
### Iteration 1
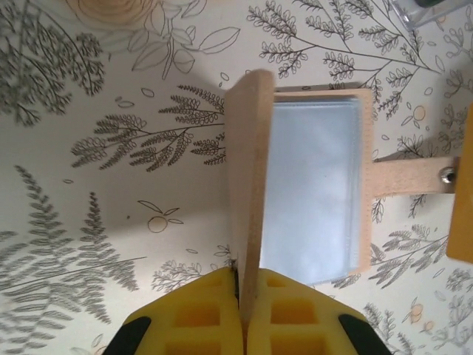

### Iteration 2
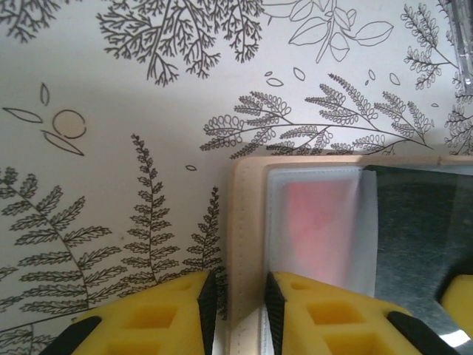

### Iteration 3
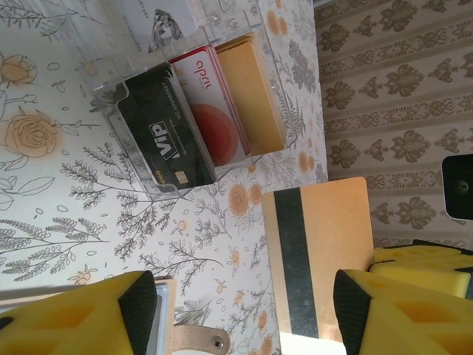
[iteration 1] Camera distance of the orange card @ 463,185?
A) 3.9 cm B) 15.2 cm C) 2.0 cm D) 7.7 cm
B)

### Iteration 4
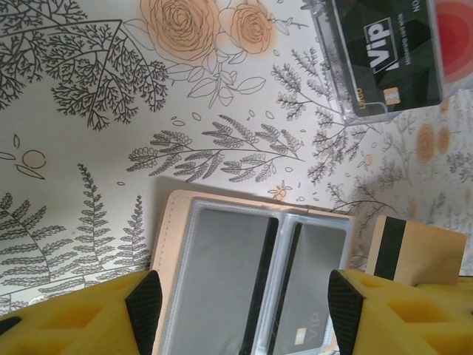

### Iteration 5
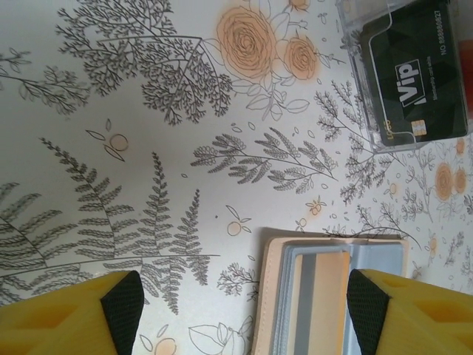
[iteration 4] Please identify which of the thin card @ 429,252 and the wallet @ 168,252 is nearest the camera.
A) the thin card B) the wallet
B)
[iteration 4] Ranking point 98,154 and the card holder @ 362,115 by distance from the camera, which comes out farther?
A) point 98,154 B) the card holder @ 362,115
B)
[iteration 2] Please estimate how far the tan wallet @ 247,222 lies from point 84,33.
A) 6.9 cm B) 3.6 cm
A)
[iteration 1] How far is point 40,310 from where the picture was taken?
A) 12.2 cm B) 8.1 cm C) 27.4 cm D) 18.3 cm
A)
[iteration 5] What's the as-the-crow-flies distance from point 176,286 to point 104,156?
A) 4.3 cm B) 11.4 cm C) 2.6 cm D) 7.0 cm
D)
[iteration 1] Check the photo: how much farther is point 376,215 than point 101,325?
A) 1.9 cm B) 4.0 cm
B)
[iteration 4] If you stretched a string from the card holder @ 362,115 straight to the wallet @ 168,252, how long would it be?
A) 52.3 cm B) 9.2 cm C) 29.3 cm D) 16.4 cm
D)
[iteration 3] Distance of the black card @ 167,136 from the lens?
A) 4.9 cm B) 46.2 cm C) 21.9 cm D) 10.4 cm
C)
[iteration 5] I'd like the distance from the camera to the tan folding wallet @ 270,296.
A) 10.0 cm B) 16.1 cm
B)
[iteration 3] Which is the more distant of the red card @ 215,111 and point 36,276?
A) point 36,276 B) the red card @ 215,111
B)
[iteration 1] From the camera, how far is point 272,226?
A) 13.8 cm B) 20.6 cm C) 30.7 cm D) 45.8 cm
A)
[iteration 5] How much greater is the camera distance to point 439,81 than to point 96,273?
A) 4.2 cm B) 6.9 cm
B)
